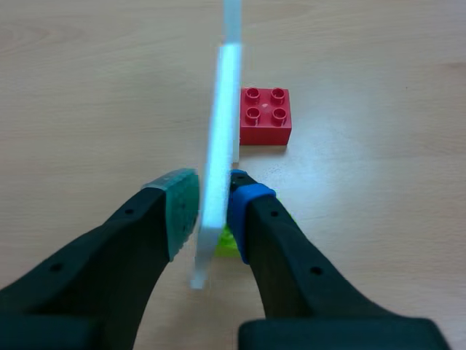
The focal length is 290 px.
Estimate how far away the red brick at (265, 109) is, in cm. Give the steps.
True span ≈ 3.7 cm
Edge pixels: (265, 89), (265, 145)
Span in pixels = 145 - 89 = 56 px
Depth = focal length × true span / span in pixels = 290 × 3.7 / 56 = 19.2 cm
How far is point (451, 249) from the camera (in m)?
0.16
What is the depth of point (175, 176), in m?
0.11
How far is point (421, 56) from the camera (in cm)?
22.3
